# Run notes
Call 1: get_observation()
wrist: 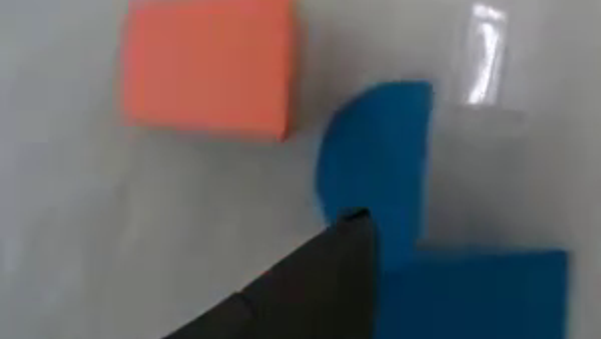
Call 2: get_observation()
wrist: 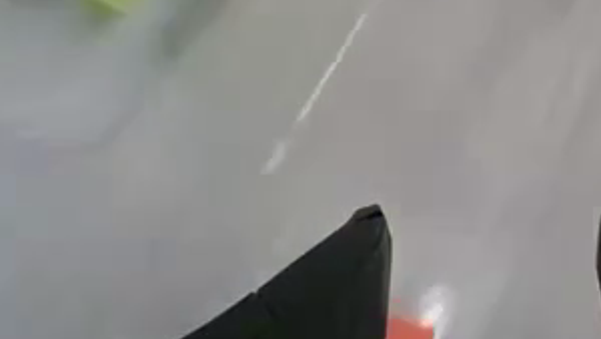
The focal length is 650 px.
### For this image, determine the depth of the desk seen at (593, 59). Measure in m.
0.297

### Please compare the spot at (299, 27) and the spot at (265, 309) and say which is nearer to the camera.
spot at (265, 309)

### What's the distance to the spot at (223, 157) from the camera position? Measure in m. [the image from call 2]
0.280

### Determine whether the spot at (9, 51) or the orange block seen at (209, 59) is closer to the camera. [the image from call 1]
orange block seen at (209, 59)

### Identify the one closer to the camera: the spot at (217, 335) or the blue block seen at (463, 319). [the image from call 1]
spot at (217, 335)

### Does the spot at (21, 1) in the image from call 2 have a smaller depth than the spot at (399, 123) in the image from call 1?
No

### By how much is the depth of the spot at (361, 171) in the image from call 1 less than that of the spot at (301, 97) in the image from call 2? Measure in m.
0.145

